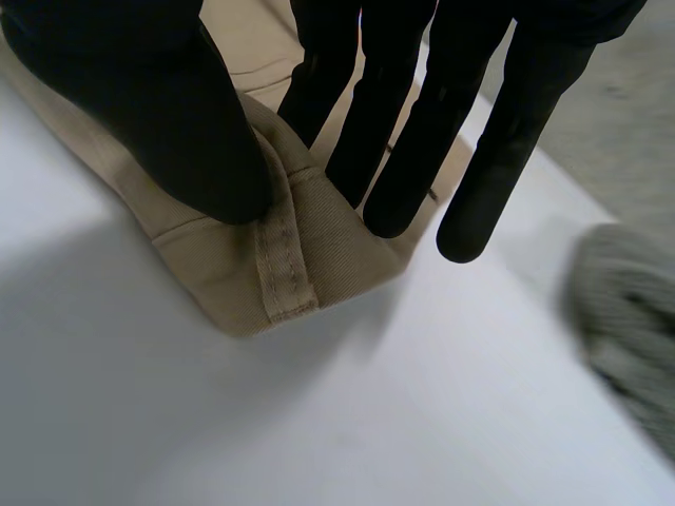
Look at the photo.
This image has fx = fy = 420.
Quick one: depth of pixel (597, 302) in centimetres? 24.2
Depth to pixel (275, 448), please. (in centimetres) 11.8
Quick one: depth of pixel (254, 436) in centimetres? 11.7
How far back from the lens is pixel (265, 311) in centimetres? 11.6
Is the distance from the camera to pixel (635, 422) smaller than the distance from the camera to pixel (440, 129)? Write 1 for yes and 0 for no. 0
